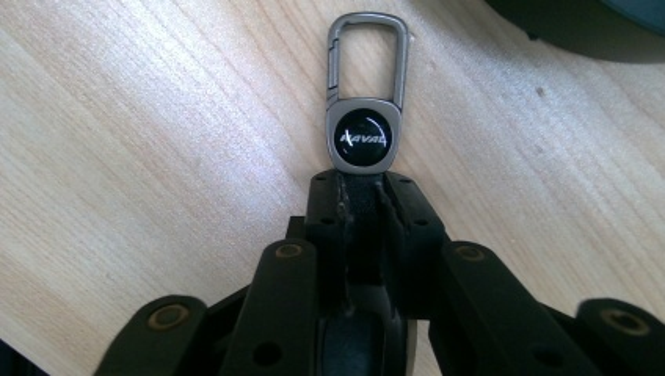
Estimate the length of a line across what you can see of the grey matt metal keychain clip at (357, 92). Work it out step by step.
Physical size ≈ 2.1 cm
Edges: (328, 92), (402, 94)
Size in the image = √((402 - 328)² + (94 - 92)²) = 74 px
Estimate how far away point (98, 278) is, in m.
0.117
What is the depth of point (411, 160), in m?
0.103
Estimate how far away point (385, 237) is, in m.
0.085
